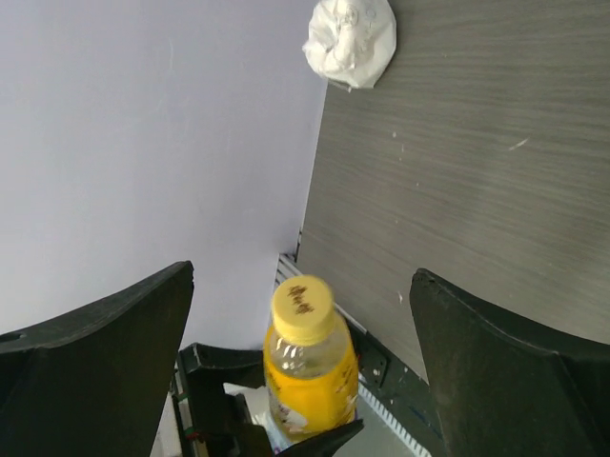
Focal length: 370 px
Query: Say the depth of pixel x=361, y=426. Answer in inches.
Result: 11.4
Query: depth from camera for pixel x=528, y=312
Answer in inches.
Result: 17.5
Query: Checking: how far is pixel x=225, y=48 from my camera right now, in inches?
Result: 27.8
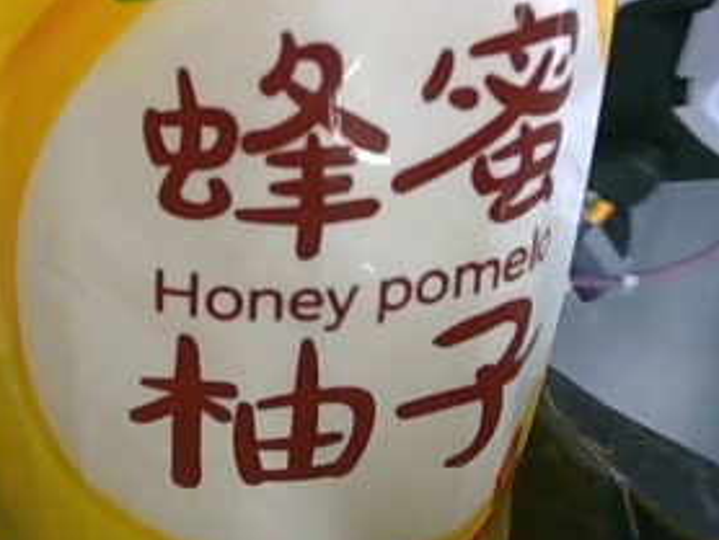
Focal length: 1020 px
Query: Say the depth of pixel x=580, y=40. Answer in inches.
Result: 3.0
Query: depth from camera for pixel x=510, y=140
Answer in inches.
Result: 3.0
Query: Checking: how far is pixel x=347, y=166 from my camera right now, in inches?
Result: 2.8
